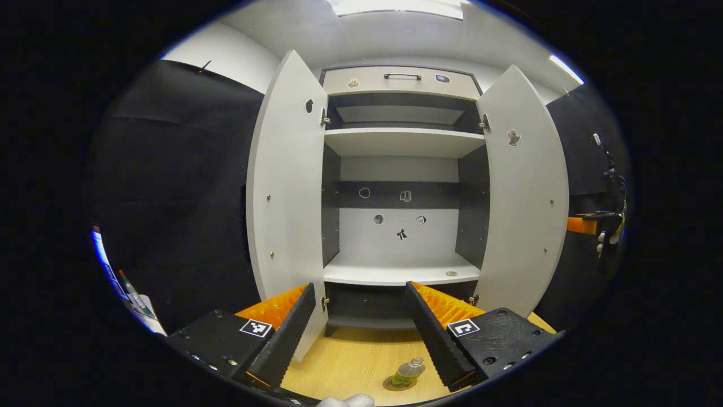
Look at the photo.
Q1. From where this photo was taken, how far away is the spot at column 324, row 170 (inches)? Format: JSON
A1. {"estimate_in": 21.0}

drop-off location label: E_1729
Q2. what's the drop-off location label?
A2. E_1729

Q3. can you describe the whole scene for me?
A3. a cabinet stands with both doors wide open, showing mostly empty shelves with a few stickers on the back panel and doors. two black and orange gripper jaws reach in from the bottom, and a small bottle-like item sits on the wooden surface in front. dark material covers the walls on either side.

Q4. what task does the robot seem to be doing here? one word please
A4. tidying

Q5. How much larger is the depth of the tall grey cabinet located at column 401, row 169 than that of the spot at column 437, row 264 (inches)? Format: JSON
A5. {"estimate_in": 5.0}

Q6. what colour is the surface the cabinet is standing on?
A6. light yellowish wood

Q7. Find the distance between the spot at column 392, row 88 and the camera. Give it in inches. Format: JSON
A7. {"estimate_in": 16.7}

